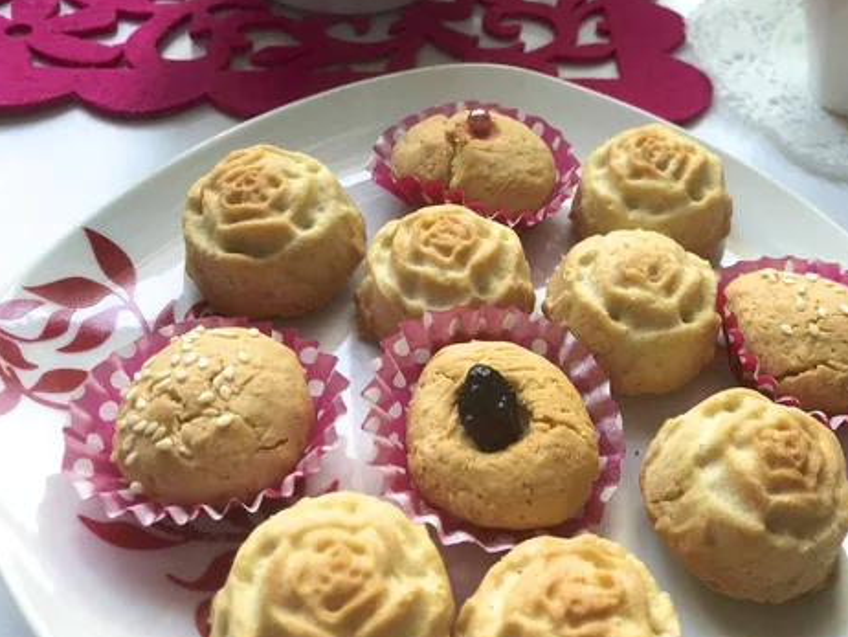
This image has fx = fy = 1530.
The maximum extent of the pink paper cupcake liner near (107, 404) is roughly 6.3 cm.
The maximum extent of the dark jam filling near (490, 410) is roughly 1.9 cm.
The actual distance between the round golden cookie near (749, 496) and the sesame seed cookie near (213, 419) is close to 11.4 cm.
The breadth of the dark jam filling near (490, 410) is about 1.3 cm.
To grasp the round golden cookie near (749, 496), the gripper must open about 4.8 cm.
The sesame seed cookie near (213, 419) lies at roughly 32.3 cm from the camera.
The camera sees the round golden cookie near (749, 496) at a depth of 32.1 cm.
